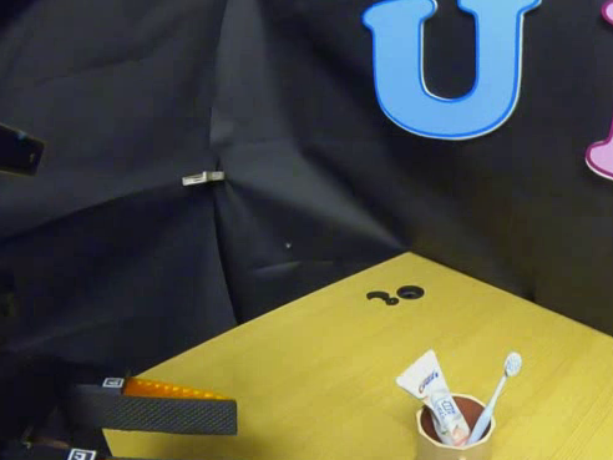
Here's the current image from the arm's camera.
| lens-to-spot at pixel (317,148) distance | 91.5 centimetres |
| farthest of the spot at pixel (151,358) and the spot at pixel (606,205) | the spot at pixel (151,358) |
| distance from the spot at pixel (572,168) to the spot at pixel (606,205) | 7.5 centimetres |
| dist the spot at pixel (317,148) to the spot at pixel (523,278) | 55.6 centimetres |
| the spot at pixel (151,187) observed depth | 92.9 centimetres |
